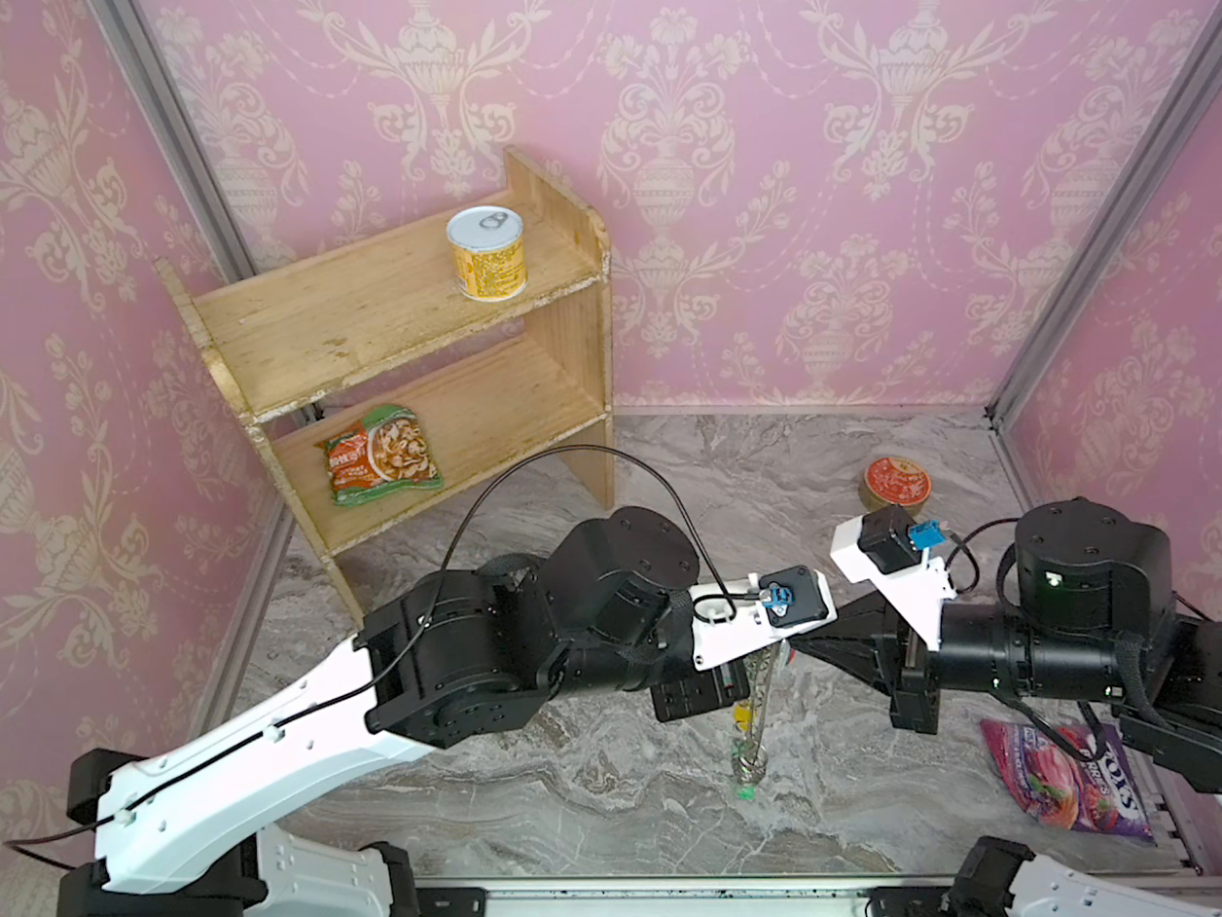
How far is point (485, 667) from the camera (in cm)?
36.1
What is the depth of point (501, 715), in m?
0.378
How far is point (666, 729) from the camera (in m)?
0.886
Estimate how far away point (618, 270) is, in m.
1.061
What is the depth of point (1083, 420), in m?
1.073
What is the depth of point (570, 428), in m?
0.928
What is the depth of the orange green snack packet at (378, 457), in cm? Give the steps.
Real size ≈ 12.4 cm
Edges: (326, 471), (429, 443)
Size in pixels = √((429 - 326)² + (471 - 443)²) = 107 px
Focal length ≈ 720 px
Distance from the camera = focal length × real size / size in pixels = 720 × 12.4 / 107 = 83.4 cm
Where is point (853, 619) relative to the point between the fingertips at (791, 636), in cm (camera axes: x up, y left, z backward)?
2.1, -3.2, 4.3
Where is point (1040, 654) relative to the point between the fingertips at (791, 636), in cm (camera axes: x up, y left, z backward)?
1.2, -12.4, 10.5
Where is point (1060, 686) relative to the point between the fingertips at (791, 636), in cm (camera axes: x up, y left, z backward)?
-0.7, -13.5, 10.7
